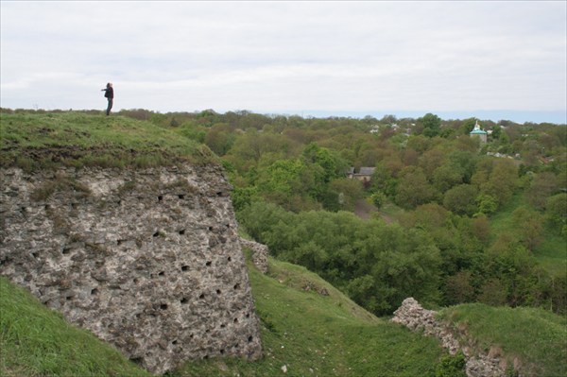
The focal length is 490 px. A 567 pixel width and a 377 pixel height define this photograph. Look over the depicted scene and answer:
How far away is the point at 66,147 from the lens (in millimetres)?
11273

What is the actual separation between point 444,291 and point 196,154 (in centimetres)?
3070

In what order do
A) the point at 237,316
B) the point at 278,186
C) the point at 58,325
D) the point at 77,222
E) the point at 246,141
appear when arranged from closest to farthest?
the point at 58,325, the point at 77,222, the point at 237,316, the point at 278,186, the point at 246,141

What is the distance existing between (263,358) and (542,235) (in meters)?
50.6

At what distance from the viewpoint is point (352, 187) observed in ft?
206

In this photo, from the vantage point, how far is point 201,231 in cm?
1242

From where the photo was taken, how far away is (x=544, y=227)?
57062mm

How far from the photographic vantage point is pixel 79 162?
11117mm

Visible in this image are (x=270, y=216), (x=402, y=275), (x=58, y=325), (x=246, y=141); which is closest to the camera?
(x=58, y=325)

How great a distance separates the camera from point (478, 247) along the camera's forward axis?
44062 mm

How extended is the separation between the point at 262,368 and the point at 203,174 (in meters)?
5.26

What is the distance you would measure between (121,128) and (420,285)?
26.6m

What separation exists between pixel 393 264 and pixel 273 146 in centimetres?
3840

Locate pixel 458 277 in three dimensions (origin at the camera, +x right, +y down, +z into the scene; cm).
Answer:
(1386, 702, 3912)

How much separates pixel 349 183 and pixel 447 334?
160 ft

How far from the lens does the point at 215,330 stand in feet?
40.2

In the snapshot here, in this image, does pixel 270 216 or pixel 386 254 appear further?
pixel 270 216

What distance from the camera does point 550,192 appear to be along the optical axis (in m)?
62.5

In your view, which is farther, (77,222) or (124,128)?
(124,128)

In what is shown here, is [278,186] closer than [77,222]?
No

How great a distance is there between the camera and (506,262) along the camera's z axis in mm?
41125

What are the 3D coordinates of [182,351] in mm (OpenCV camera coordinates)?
(-2373, 3832, 11664)

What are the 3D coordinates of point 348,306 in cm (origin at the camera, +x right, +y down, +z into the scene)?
(303, 554, 2319)
